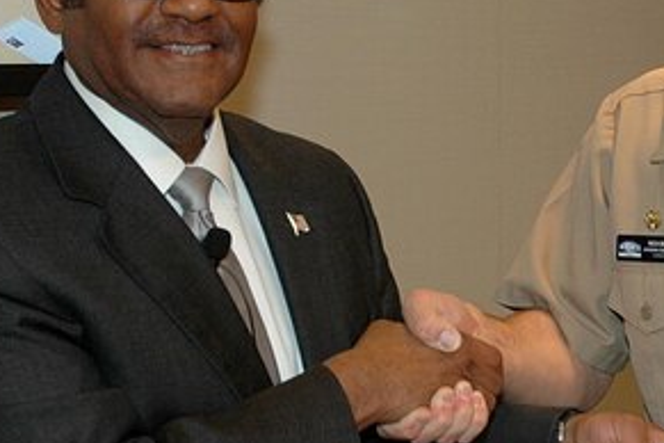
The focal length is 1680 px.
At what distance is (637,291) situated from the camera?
7.14 feet

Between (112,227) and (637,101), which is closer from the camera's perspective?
(112,227)

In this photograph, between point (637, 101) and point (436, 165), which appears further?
point (436, 165)

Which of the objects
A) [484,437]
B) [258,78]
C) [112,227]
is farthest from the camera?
[258,78]

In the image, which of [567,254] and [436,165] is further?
[436,165]

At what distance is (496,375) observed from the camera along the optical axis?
2.16 m

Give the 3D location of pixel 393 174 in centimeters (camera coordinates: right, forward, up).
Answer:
(12, 331, 9)

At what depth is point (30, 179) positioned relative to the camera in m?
1.81

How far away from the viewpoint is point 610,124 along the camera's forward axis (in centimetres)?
232

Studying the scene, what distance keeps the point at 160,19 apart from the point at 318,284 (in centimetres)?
37

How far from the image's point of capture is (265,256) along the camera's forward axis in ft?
6.68

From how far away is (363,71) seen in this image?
10.5ft

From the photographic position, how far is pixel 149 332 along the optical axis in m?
1.79

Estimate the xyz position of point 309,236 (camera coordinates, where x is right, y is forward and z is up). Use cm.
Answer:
(-3, 206, -2)

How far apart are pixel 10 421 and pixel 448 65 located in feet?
6.32

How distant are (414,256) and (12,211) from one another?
1679 millimetres

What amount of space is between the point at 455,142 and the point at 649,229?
4.27 feet

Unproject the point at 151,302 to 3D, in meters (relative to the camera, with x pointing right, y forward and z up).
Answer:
(-0.19, 1.80, -0.09)

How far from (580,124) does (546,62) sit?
0.20 meters

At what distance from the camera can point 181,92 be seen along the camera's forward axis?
6.21 ft

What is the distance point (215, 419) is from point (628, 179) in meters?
0.76

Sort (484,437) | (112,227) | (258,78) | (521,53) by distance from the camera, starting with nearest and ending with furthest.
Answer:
(112,227) < (484,437) < (258,78) < (521,53)

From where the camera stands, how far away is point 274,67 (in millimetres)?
3020
